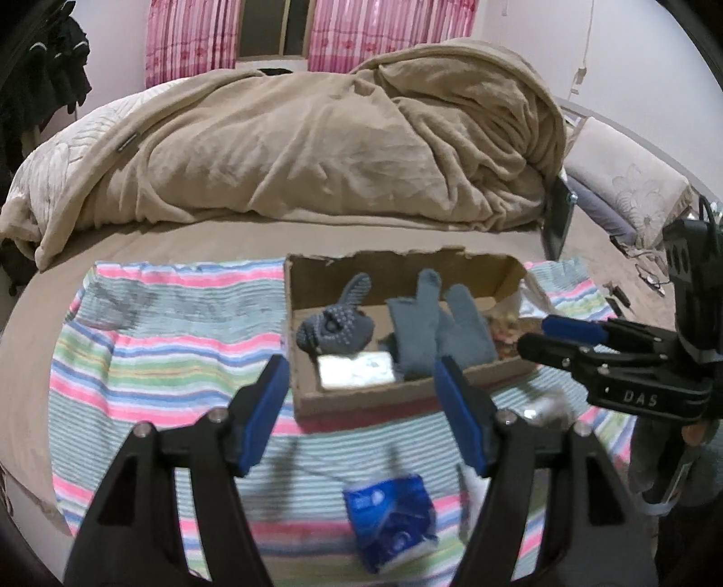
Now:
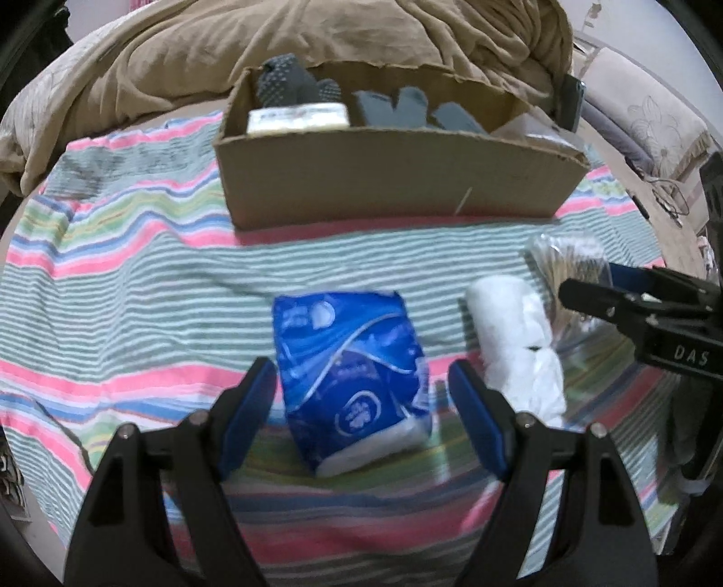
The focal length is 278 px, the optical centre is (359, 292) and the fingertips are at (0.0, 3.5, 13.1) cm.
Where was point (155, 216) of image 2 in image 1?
[218, 395]
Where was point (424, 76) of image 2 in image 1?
[440, 256]
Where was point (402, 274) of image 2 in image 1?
[420, 455]
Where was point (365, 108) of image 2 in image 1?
[396, 320]
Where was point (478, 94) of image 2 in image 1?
[483, 262]
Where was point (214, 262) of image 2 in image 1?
[285, 449]
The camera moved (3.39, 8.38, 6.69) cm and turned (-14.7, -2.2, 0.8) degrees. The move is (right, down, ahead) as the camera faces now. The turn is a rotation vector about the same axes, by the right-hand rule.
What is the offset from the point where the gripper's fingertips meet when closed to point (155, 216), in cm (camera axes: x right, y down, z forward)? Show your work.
In image 1: (218, 395)
Lens distortion: too large to triangulate
Depth by eye: about 14.1 cm
Right of the camera: about -13.4 cm
Down from the camera: about -4.9 cm
From the fingertips = (right, down, depth) - fingertips = (-13.4, -4.9, 14.1) - (0.0, 3.5, 13.1) = (-13.4, -8.4, 1.0) cm
Between the fingers? no
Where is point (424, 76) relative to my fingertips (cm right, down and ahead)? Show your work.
In image 1: (440, 256)
Lens distortion: too large to triangulate
Depth by eye: about 18.0 cm
Right of the camera: about 5.6 cm
Down from the camera: about -18.6 cm
From the fingertips = (right, down, depth) - fingertips = (5.6, -18.6, 18.0) - (0.0, 3.5, 13.1) = (5.6, -22.1, 4.9) cm
Between the fingers? no
